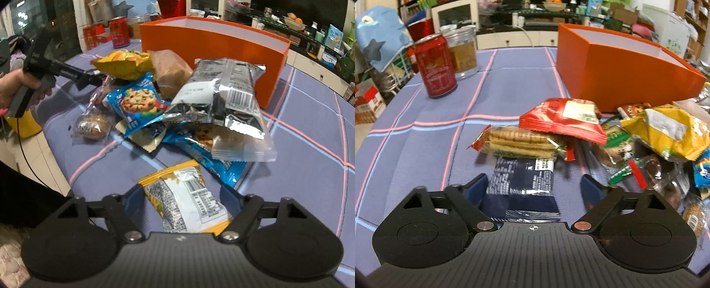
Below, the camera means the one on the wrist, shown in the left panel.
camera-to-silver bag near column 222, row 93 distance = 144mm
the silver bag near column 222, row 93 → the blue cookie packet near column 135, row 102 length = 101mm
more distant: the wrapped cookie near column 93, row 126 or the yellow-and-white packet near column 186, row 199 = the wrapped cookie
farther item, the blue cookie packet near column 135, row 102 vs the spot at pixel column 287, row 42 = the spot at pixel column 287, row 42
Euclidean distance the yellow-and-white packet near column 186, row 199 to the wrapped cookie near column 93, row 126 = 156mm
